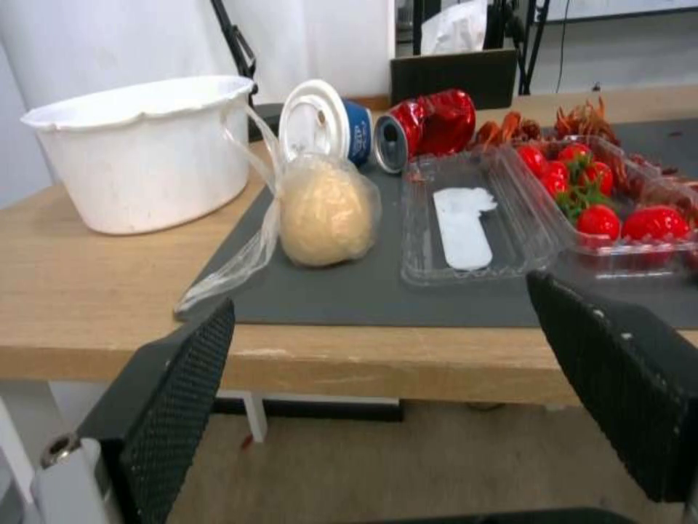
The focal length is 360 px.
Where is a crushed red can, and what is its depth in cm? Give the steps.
Position in the image: (435, 124)
Edge pixels: (375, 145), (475, 111)
Span in pixels = sqrt((475 - 375)**2 + (145 - 111)**2) = 106 px
Actual span ~ 13.9 cm
Distance = focal length * actual span / span in pixels = 360 * 13.9 / 106 = 47.2 cm
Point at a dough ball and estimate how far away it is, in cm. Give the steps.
Position in the image: (328, 215)
Edge pixels: (281, 213), (375, 213)
Span in pixels = 375 - 281 = 94 px
Actual span ~ 7.7 cm
Distance = focal length * actual span / span in pixels = 360 * 7.7 / 94 = 29.5 cm
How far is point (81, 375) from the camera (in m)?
0.24
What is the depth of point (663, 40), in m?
2.37
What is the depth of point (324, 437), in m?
1.13
